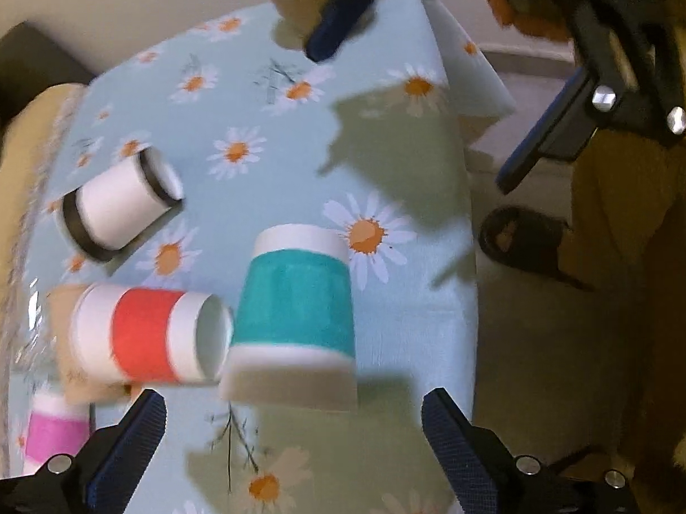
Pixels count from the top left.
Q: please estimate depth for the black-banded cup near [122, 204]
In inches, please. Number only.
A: 9.3
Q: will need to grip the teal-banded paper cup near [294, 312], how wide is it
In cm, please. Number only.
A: 5.6
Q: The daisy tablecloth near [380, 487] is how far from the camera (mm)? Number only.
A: 178
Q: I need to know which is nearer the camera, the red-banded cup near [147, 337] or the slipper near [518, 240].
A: red-banded cup
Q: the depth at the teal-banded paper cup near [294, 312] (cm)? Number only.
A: 15.2
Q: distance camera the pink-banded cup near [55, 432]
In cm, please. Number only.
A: 21.8
